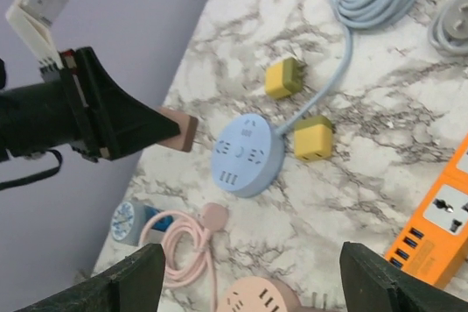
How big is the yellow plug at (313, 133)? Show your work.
True span ≈ 5.0 cm
Edges: (313, 117), (313, 160)
Span in pixels = 160 − 117 = 43 px
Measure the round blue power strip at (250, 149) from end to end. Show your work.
True span ≈ 10.2 cm
Edges: (230, 191), (265, 120)
Span in pixels = √((265 − 230)² + (191 − 120)²) = 79 px
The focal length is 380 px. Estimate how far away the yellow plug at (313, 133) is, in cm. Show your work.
Depth = focal length × true span / span in pixels = 380 × 5.0 / 43 = 44.2 cm
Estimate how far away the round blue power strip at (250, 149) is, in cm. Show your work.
Depth = focal length × true span / span in pixels = 380 × 10.2 / 79 = 49.1 cm
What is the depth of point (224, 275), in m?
0.499
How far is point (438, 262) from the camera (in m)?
0.309
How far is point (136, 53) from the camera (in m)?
0.692
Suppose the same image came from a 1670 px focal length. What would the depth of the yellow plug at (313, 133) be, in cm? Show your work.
Depth = focal length × true span / span in pixels = 1670 × 5.0 / 43 = 194.2 cm
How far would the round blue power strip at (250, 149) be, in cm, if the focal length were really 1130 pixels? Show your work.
Depth = focal length × true span / span in pixels = 1130 × 10.2 / 79 = 145.9 cm
